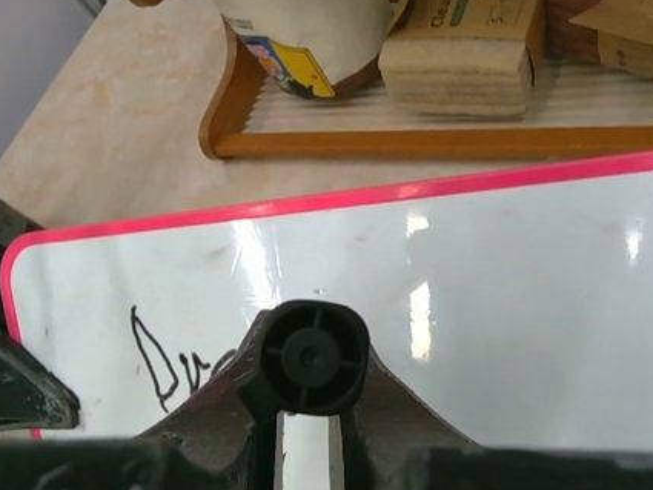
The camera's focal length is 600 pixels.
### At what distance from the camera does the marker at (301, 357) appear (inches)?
Roughly 3.5 in from the viewpoint.

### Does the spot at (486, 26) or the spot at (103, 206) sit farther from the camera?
The spot at (103, 206) is farther.

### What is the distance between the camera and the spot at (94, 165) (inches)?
About 23.9 in from the camera.

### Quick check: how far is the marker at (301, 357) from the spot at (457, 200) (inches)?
Best guess: 5.1 in.

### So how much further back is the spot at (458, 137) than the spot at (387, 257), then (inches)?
Something like 8.2 in.

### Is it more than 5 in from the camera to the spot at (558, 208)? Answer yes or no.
Yes

